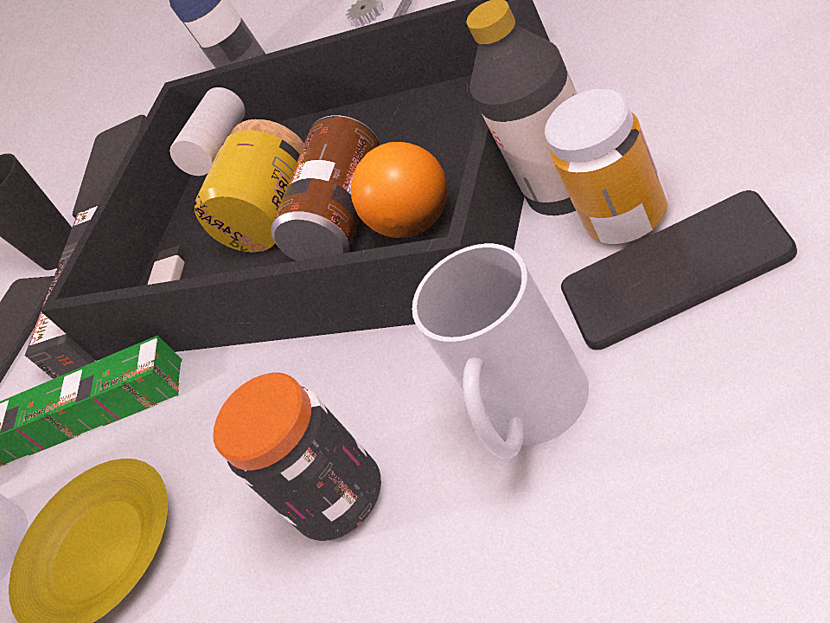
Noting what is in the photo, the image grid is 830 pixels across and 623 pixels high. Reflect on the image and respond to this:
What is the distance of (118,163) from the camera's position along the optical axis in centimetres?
109.8

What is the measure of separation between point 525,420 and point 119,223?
49.2 cm

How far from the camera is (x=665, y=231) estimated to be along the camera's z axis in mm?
676

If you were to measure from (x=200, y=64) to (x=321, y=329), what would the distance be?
0.548 m

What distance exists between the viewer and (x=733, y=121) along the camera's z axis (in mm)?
725

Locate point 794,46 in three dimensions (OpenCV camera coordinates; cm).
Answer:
(28.8, -20.2, 74.6)

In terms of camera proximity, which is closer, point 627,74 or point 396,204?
point 396,204

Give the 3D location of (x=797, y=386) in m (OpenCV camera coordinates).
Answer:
(0.222, 0.043, 0.568)

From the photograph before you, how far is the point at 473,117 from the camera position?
866 millimetres

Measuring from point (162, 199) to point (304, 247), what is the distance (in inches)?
9.56

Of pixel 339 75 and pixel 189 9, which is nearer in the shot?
pixel 339 75

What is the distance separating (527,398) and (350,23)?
62.2cm

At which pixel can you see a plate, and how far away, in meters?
(89, 544), 0.741 meters

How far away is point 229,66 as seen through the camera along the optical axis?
97.4 centimetres

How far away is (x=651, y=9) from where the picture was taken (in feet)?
2.801

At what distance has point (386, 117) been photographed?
92.7 centimetres

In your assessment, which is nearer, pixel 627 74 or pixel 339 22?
pixel 627 74

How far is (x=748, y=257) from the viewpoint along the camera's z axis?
631 mm

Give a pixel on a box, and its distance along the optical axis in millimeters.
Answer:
(88, 398), 802 millimeters
